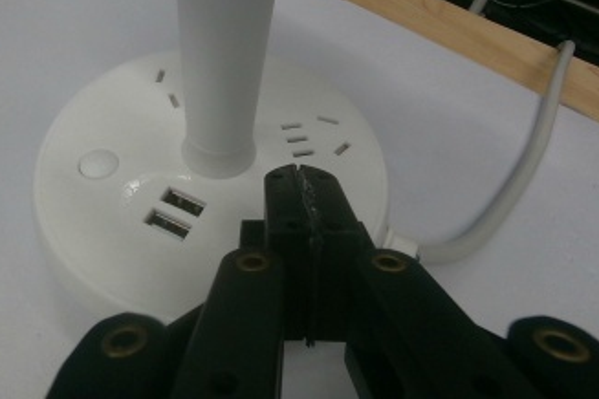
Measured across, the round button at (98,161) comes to 1.1 centimetres.
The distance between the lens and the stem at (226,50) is 9.2 centimetres.
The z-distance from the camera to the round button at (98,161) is 12.6 centimetres.
